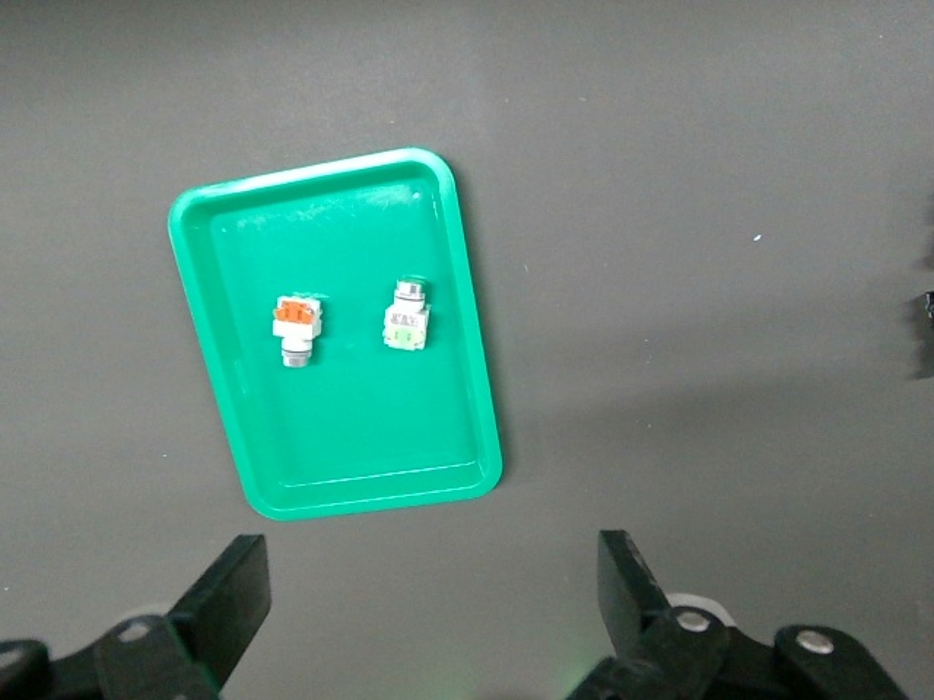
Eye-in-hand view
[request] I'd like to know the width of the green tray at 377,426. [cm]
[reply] 26.4 cm
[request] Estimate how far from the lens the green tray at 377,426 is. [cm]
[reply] 57.4 cm
